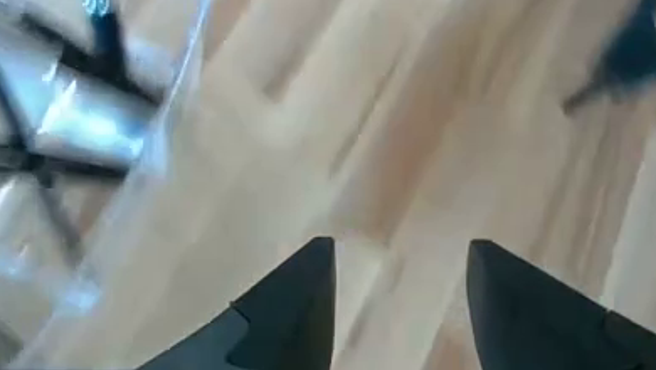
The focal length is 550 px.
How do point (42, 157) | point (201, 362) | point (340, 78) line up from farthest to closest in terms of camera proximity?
1. point (340, 78)
2. point (42, 157)
3. point (201, 362)

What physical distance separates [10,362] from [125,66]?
131 millimetres

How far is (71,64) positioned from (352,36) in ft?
0.520

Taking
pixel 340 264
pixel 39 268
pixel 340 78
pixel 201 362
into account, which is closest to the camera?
pixel 201 362

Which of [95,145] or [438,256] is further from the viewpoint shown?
[438,256]

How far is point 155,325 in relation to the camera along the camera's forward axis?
254mm

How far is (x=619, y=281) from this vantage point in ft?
1.057

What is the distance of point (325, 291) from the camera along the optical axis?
0.085 metres

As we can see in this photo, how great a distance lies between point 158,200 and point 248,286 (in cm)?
5.9

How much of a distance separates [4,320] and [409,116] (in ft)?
0.719

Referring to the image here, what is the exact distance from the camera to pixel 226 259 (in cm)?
26.8

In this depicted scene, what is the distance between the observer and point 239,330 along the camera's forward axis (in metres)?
0.068

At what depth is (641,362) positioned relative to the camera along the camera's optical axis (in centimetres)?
6.0

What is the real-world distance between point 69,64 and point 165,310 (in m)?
0.116

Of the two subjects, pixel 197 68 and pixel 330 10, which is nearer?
pixel 197 68

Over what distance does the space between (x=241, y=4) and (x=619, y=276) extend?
10.83 inches

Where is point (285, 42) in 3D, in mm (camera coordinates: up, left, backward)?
(78, 23, -301)

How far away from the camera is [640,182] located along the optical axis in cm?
34.3

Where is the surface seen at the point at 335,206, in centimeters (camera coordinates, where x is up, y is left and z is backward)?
(-1.1, -0.4, -28.8)

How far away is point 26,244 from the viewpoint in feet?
0.807

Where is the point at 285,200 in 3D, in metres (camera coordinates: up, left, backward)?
(-0.008, 0.021, -0.281)

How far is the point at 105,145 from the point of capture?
0.264 m

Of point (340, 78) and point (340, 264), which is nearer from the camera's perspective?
point (340, 264)
